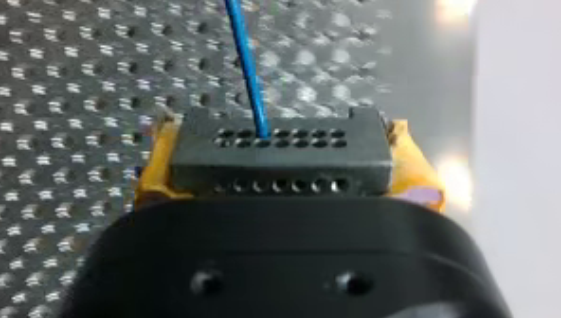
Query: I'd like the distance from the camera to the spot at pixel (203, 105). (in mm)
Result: 323
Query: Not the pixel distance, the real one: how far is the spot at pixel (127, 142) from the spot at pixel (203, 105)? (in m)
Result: 0.049
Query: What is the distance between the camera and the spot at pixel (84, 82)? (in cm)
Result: 32.2
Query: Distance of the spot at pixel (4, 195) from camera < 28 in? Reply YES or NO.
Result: YES
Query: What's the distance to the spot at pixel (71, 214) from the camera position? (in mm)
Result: 325
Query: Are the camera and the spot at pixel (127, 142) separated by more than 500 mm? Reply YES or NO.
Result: NO
